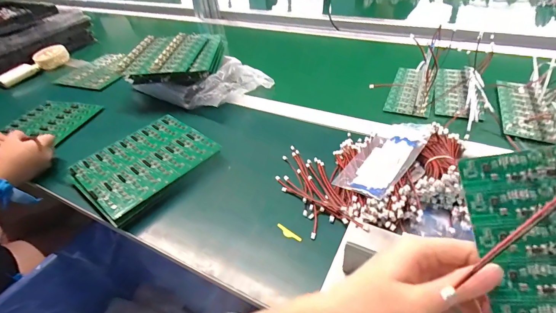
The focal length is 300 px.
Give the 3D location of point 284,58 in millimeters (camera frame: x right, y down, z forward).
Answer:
(29, -431, 1339)

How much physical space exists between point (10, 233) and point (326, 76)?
4.061 ft

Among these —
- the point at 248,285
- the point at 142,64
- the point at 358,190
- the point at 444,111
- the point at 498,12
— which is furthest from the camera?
the point at 498,12

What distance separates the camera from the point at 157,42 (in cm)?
73.1

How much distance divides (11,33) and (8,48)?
4.3 cm

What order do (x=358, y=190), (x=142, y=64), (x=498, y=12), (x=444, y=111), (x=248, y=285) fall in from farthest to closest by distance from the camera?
(x=498, y=12)
(x=142, y=64)
(x=444, y=111)
(x=358, y=190)
(x=248, y=285)

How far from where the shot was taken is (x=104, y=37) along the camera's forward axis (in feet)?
6.708

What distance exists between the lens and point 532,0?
3.609 feet

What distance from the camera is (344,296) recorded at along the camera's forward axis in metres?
0.210

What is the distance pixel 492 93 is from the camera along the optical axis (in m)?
0.611

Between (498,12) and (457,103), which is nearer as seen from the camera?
(457,103)

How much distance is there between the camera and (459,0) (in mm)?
1196

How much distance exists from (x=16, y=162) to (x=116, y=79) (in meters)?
0.324

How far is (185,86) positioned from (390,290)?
55.1cm

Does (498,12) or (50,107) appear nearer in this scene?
(50,107)

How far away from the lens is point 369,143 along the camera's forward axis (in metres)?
0.489

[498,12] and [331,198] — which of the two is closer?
[331,198]

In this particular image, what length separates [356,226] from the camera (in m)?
0.400

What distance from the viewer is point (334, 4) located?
4.673 ft

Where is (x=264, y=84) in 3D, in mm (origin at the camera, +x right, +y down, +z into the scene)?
(-31, -164, 697)

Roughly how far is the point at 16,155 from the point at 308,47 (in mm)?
1120

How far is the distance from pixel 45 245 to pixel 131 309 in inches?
9.78

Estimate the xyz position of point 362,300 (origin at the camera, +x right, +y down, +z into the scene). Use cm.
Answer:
(5.5, 9.4, 20.0)
